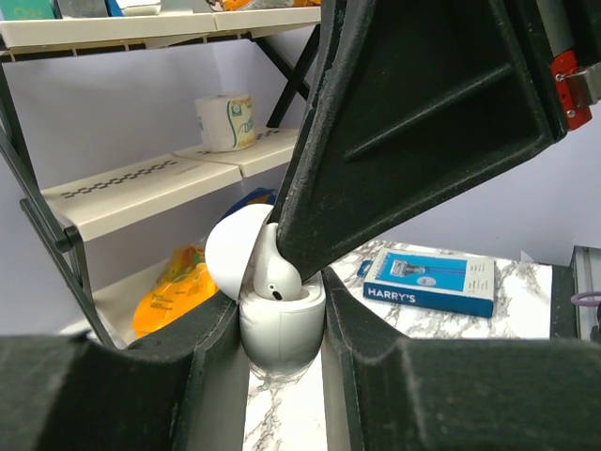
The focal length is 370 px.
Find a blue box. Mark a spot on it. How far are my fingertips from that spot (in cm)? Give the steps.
Where the fingertips would meet: at (287, 276), depth ≈ 14.9 cm
Blue box: at (455, 284), depth ≈ 55.6 cm
Ahead = object depth − fingertip depth = 55.6 − 14.9 = 40.7 cm
Right of the fingertips ≈ 23.8 cm
Down from the fingertips ≈ 6.3 cm
Straight-line distance = √(ahead² + right² + down²) = √(40.7² + 23.8² + 6.3²) = 47.6 cm
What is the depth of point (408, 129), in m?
0.10
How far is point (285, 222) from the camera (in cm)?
10.5
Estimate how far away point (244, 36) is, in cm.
72.1
